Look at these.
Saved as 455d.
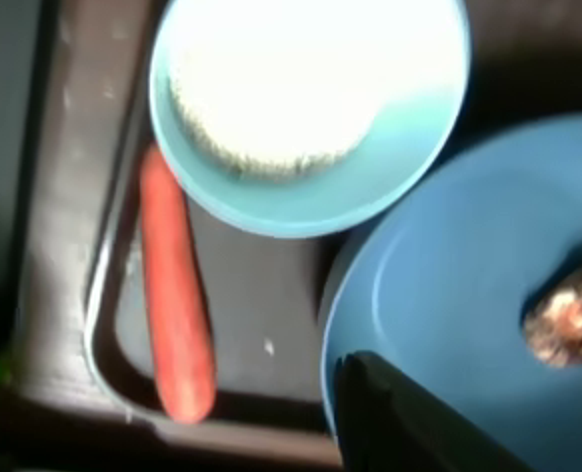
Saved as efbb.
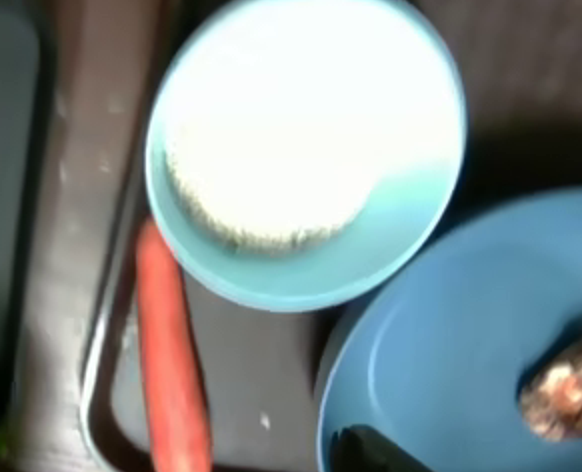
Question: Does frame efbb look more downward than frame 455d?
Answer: no

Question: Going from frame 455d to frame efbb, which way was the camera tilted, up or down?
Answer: up

